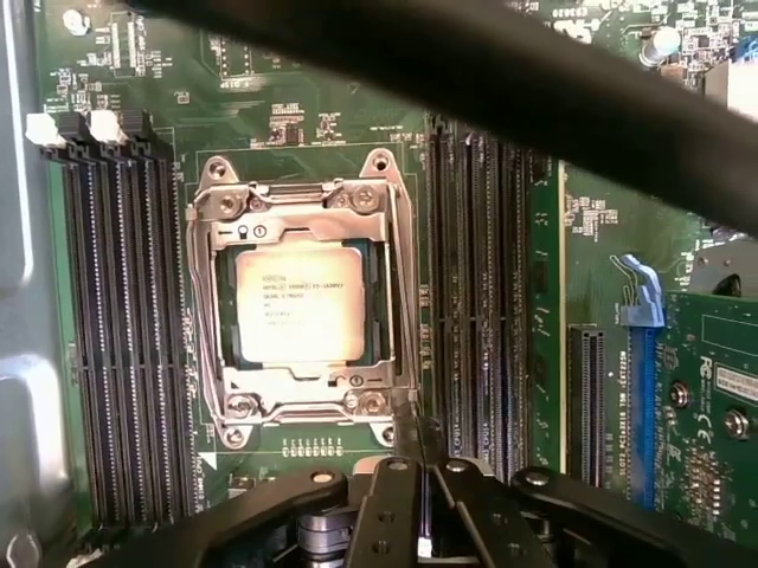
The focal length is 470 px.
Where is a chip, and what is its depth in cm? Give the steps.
Position in the image: (297, 302)
Edge pixels: (237, 304), (364, 301)
Apparent size = √((364 − 237)² + (304 − 301)²) = 127 px
Real size ≈ 4.2 cm
Distance = focal length × real size / apparent size = 470 × 4.2 / 127 = 15.5 cm
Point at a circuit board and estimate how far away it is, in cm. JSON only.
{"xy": [295, 107], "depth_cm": 15.7}
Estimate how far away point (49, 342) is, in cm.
16.3
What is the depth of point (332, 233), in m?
0.15
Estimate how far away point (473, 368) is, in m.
0.16
